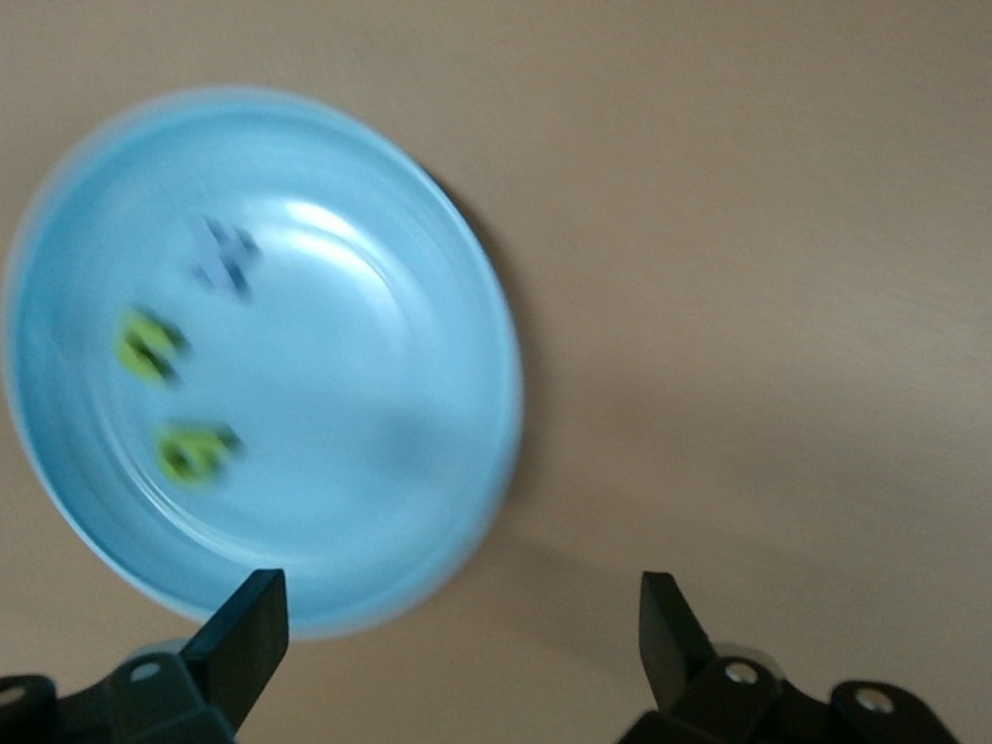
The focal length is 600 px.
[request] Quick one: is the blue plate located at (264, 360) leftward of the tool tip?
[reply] Yes.
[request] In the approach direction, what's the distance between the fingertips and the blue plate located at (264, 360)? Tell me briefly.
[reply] Roughly 0.082 meters ahead of the tips.
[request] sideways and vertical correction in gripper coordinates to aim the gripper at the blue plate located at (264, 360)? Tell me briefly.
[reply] It's 0.085 meters left and 0.063 meters up.
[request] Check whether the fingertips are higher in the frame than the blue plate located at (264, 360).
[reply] No.
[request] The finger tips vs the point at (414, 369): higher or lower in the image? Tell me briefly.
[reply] The finger tips are lower in the image.
